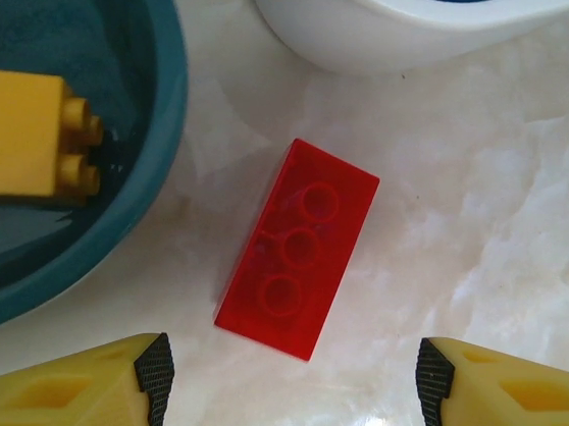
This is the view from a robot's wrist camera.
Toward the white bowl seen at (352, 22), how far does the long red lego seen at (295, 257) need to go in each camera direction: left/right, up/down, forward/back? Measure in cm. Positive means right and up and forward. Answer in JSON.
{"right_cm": 1.6, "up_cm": 6.6, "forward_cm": -1.7}
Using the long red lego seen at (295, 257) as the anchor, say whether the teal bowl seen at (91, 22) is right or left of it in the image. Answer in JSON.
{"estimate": "left"}
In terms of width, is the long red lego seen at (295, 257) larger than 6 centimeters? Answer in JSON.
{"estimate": false}
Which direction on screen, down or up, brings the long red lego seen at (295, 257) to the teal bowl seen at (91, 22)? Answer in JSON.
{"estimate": "up"}
